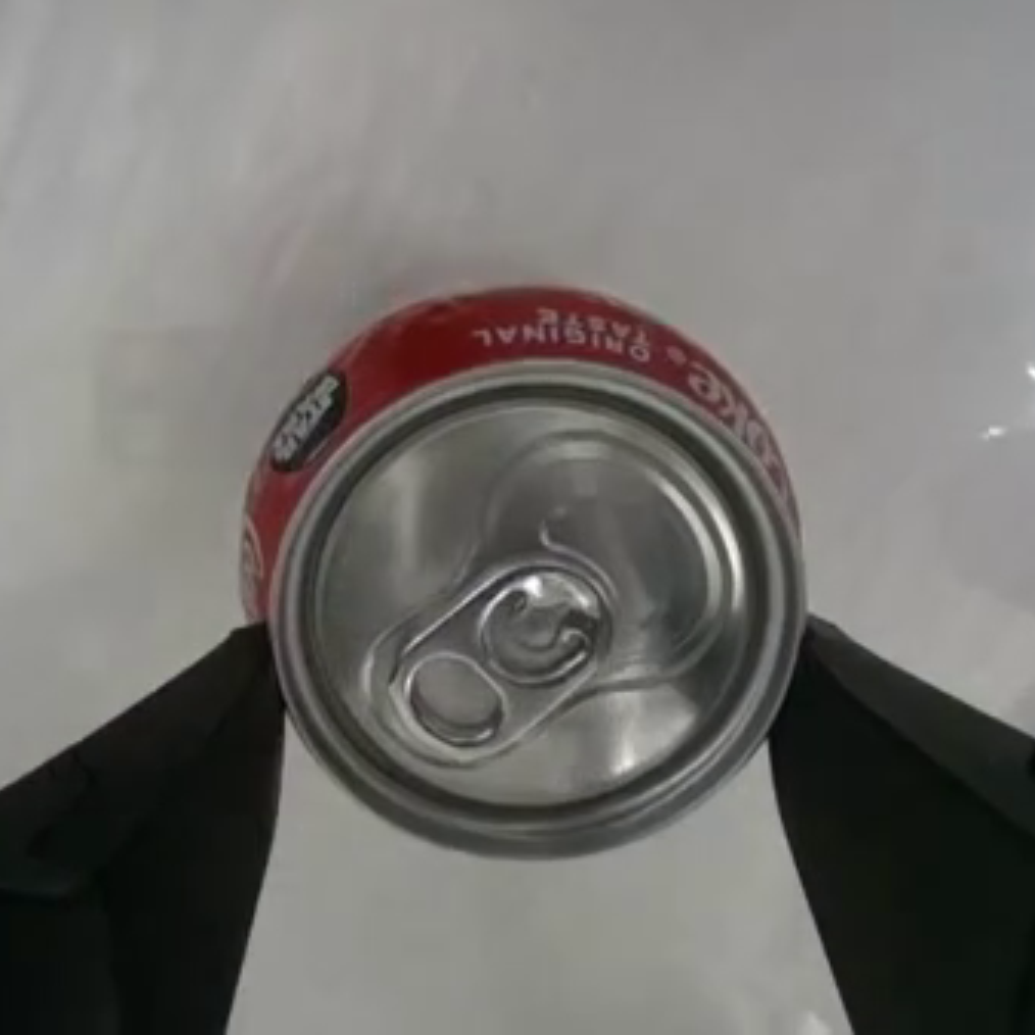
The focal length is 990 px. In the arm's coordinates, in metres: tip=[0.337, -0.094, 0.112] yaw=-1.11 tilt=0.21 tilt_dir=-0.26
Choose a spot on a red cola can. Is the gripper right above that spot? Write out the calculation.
Red cola can: at (531, 558)
Spot straight below the gripper: (501, 668)
Offset right in the image ≈ 0.000 m
Offset up in the image ≈ 0.016 m
Image right, in the arm's axes = (cos(yaw), sin(yaw)) = (cos(-1.11), sin(-1.11)) = (0.445, -0.896)
Image up, in the arm's axes = (-sin(yaw), cos(yaw)) = (0.896, 0.445)
Move = offset right × image right + offset up × image up = 0.000 × (0.445, -0.896) + 0.016 × (0.896, 0.445) = (0.014, 0.007) m
Target = tip + move = (0.337, -0.094) + (0.014, 0.007) = (0.351, -0.087) m
Distance to move = √(0.014² + 0.007²) = 0.016 m
Lined up (within 0.02 m)? 0.016 < 0.02, so yes
